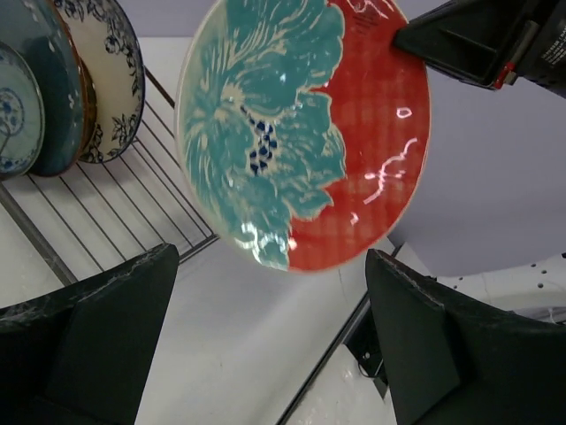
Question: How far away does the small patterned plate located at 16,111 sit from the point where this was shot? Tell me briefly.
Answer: 15.1 in, roughly.

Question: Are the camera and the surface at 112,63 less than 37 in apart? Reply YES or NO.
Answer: YES.

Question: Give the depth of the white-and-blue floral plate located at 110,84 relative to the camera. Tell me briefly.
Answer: About 15.8 in from the camera.

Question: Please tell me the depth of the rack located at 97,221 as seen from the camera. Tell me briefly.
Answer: 18.0 in, roughly.

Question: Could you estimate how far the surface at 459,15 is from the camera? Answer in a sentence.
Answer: It's about 10.1 in away.

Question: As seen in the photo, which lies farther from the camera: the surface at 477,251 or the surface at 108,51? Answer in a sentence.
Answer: The surface at 477,251 is more distant.

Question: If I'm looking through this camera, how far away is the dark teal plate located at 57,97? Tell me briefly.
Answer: 14.5 in from the camera.

